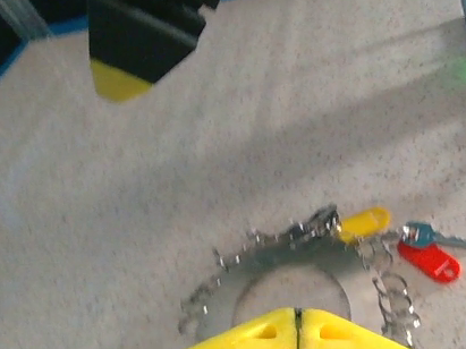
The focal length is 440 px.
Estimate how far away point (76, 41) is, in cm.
72.5
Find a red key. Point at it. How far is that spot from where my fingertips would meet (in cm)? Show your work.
Where the fingertips would meet: pixel (298, 334), depth: about 9.3 cm
Red key: pixel (432, 261), depth: about 31.2 cm
Forward = object depth - fingertip depth = 31.2 - 9.3 = 21.9 cm
Right of the fingertips: about 9.8 cm
Down from the fingertips: about 2.8 cm
Straight-line distance = sqrt(forward^2 + right^2 + down^2) = sqrt(21.9^2 + 9.8^2 + 2.8^2) = 24.2 cm
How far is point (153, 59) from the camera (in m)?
0.24
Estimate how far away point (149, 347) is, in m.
0.33
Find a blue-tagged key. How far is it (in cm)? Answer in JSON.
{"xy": [422, 236], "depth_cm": 32.5}
